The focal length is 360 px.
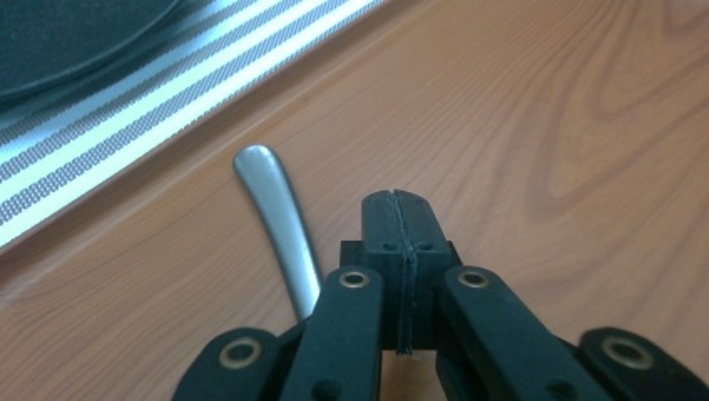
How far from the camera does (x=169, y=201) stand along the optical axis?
0.143m

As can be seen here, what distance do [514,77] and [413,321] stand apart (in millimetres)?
142

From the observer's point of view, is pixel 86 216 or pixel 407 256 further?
pixel 86 216

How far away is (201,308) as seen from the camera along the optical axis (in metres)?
0.120

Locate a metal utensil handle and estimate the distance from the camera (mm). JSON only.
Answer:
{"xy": [276, 213], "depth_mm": 134}

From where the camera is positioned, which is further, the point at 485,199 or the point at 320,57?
the point at 320,57

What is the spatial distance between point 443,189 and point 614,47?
0.130 metres

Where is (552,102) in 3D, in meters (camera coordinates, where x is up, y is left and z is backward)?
(0.044, -0.089, -0.163)

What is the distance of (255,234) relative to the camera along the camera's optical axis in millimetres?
134

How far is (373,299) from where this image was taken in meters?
0.064

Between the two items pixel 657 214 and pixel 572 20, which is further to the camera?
pixel 572 20

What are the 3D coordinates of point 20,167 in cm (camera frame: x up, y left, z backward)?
(1.4, 14.8, -15.9)

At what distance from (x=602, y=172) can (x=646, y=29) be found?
0.359 ft

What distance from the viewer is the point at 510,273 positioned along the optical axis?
0.121 metres

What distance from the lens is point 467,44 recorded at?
189 millimetres

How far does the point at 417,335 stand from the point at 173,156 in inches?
4.82

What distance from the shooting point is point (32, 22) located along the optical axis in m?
0.208

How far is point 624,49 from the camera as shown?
0.596 ft
